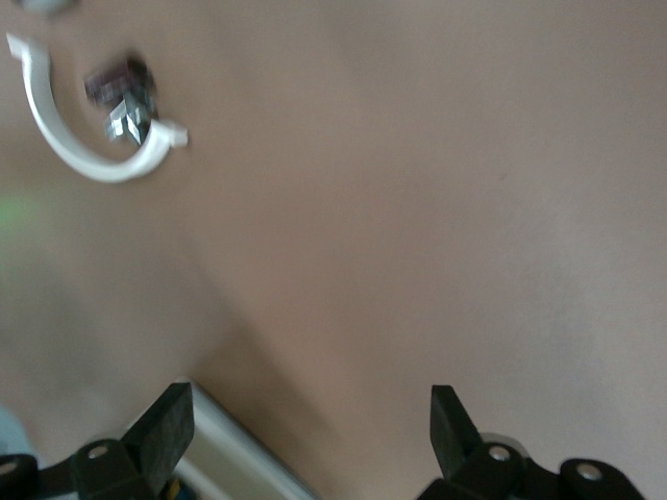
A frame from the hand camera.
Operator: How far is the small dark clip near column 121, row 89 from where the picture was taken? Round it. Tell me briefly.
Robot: 38 cm or so.
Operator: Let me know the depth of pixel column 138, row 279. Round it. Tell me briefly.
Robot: Close to 50 cm.
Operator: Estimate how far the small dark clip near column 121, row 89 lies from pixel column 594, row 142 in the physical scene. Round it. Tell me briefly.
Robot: They're about 42 cm apart.
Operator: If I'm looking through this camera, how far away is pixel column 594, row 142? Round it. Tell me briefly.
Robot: It's about 32 cm away.
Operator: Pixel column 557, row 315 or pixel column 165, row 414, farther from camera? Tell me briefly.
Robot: Pixel column 557, row 315 sits farther back.
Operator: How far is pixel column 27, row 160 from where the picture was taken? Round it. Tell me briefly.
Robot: Its depth is about 47 cm.
